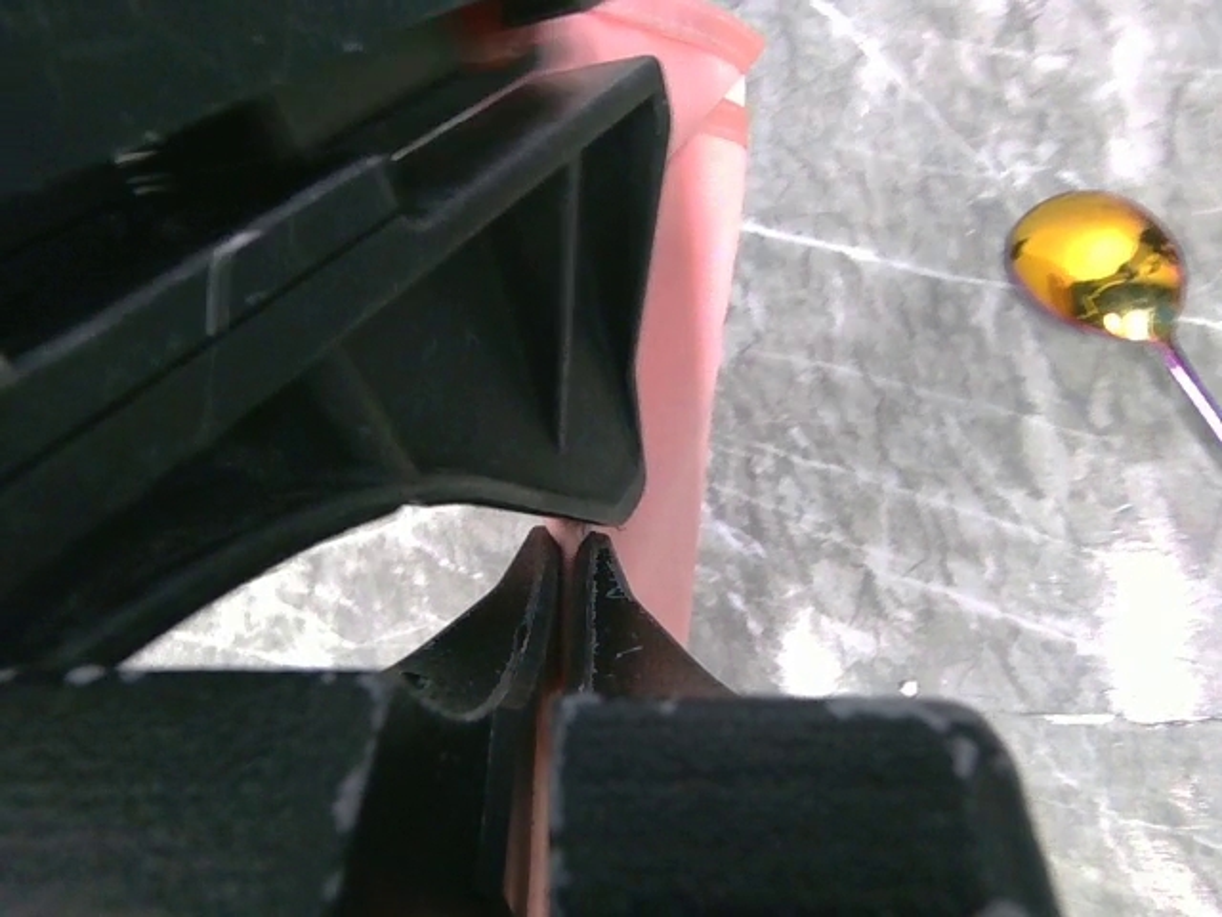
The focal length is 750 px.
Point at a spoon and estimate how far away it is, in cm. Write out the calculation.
Position in the image: (1093, 264)
Edges: (1113, 338), (1179, 248)
Span in the image = sqrt((1179 - 1113)**2 + (338 - 248)**2) = 112 px
Actual span ~ 3.2 cm
Depth = focal length * actual span / span in the image = 750 * 3.2 / 112 = 21.4 cm
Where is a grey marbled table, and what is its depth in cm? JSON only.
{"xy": [917, 497], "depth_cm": 25.5}
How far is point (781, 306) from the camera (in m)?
0.269
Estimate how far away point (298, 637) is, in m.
0.341
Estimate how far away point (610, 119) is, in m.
0.083
